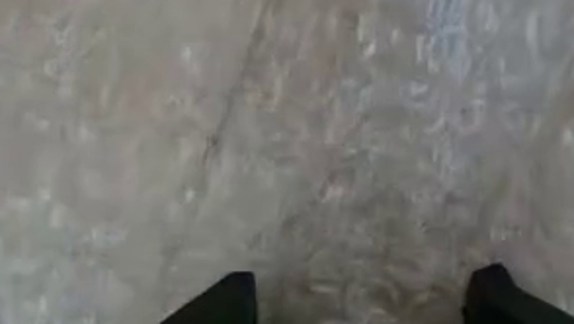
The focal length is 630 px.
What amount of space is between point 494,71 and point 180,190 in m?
0.060

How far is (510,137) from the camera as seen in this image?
0.106 metres

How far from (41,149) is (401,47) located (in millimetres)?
72

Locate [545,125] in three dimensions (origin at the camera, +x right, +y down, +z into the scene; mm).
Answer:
(44, -6, 105)

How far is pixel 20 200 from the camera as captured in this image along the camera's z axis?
0.412 feet

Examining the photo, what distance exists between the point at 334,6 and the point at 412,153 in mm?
30

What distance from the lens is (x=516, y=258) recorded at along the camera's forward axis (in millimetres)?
104

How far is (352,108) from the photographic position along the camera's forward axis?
11.3cm

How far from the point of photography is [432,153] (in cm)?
10.9

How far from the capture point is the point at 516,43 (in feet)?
0.354

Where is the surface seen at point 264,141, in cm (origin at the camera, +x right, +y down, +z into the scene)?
(-0.4, -0.4, 11.6)

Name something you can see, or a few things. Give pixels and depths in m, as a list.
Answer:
- wrap (360, 127): 0.112 m

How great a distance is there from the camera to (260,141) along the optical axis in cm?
11.6

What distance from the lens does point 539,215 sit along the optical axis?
0.104 m

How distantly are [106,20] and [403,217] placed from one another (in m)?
0.069
